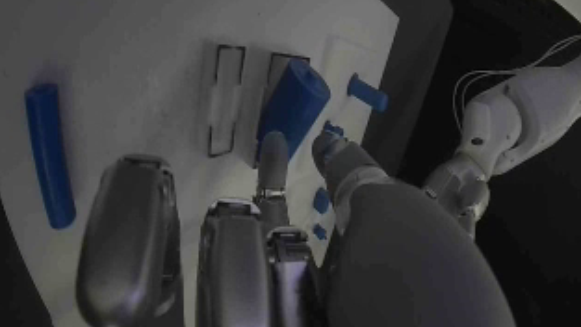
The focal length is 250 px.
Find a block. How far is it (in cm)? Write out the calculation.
Location: (288, 97)
Edges: (270, 97), (312, 120)
Span in pixels = √((312 - 270)² + (120 - 97)²) = 48 px
True span ≈ 3.0 cm
Distance = focal length × true span / span in pixels = 250 × 3.0 / 48 = 15.6 cm
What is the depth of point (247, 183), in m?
0.201
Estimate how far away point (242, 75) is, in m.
0.139
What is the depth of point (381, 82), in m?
0.345
